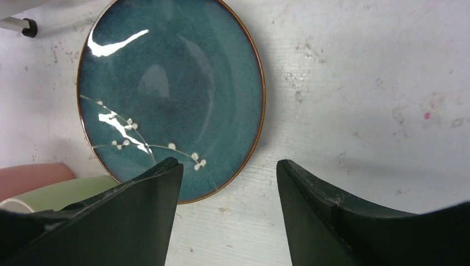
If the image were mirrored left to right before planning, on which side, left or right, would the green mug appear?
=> right
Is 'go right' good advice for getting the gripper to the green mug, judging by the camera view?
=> no
